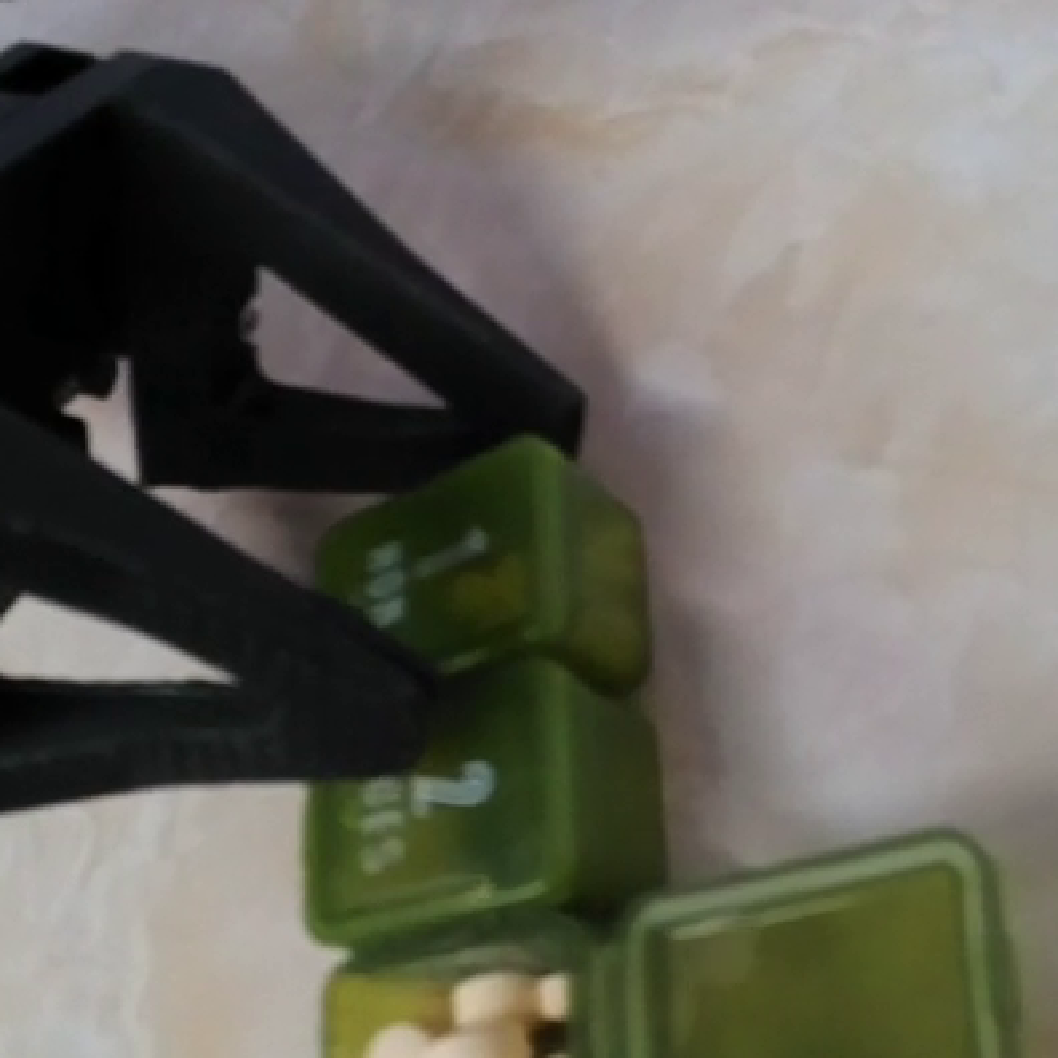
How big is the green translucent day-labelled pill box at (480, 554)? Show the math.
Real size ≈ 4.3 cm
Edge pixels: (327, 535), (645, 575)
Apparent size = √((645 - 327)² + (575 - 535)²) = 321 px
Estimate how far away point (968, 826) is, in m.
0.142
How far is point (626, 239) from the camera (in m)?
0.205
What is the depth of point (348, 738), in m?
0.150
